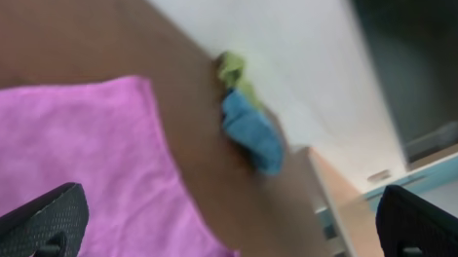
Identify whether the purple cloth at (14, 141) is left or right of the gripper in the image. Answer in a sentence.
The purple cloth at (14, 141) is positioned to the gripper's left.
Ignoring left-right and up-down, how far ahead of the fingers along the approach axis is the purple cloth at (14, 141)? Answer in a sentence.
Along the gripper's pointing direction, the purple cloth at (14, 141) lies ahead of the fingertips by 139 mm.
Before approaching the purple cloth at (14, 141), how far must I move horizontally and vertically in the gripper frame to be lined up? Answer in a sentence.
The sideways and vertical offset from the gripper's axis to the purple cloth at (14, 141) is 175 mm left and 79 mm down.
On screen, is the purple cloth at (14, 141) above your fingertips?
Yes.
